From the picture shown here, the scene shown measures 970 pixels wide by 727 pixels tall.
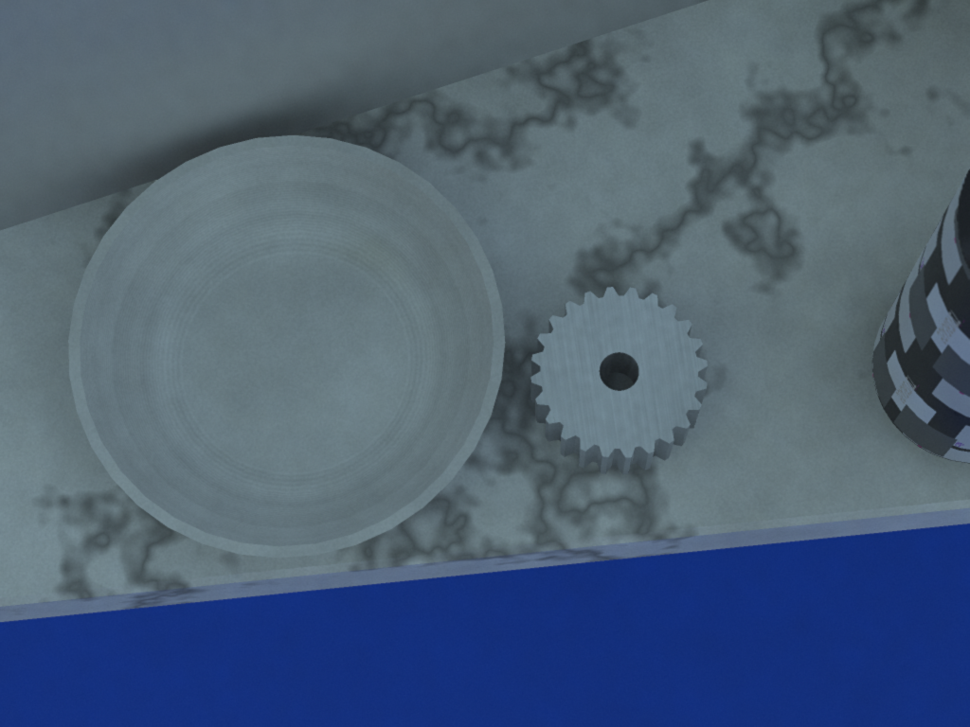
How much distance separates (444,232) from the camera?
59.1 cm

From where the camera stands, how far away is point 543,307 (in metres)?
0.607

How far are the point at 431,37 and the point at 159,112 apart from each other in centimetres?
7.5

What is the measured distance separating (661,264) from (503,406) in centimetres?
6.0

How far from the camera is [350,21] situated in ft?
1.843

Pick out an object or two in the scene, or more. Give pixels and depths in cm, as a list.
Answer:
- gear (631, 352): 58.1 cm

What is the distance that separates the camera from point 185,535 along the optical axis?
56.7 cm

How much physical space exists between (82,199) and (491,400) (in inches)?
5.25

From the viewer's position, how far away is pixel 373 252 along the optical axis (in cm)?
60.5

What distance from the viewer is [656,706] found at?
1.441 m

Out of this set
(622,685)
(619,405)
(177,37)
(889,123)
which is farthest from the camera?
(622,685)

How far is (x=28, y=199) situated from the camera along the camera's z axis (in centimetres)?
60.2

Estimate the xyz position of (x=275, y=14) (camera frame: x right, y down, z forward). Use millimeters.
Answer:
(-52, -86, 543)

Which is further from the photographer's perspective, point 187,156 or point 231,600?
point 231,600

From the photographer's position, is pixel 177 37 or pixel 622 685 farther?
pixel 622 685

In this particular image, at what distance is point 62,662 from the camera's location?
1.457m

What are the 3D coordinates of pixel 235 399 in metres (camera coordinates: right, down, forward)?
(-0.068, 0.010, 0.599)

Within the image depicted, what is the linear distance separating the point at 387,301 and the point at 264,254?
37mm
